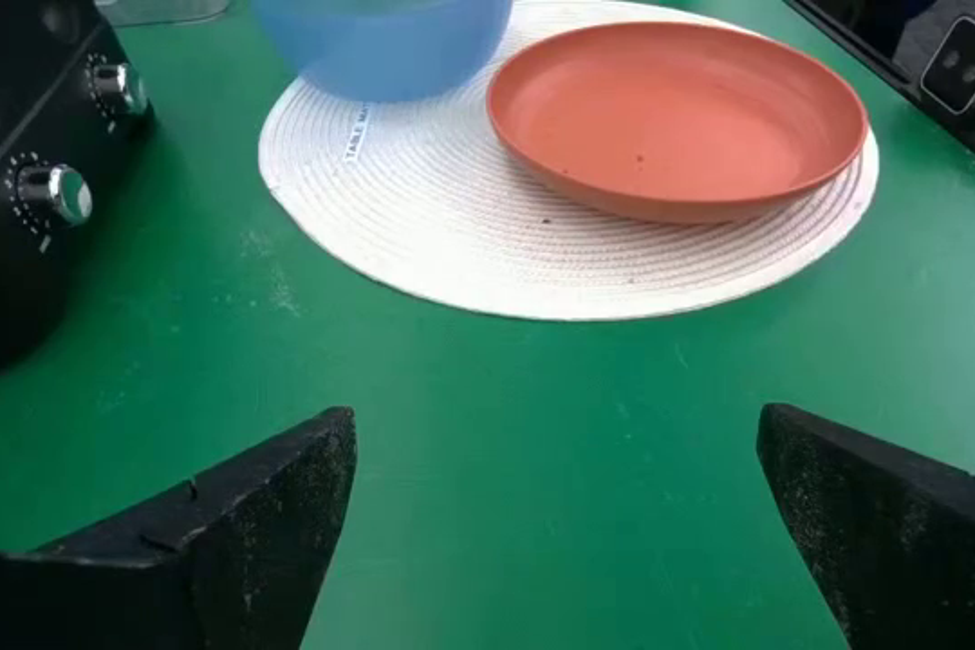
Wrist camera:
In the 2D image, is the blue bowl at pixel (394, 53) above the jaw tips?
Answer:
Yes
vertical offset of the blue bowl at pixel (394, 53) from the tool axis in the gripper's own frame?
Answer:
Up by 0.092 m
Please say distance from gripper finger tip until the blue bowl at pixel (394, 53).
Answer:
Roughly 0.305 m
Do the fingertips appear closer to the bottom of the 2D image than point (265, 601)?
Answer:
No
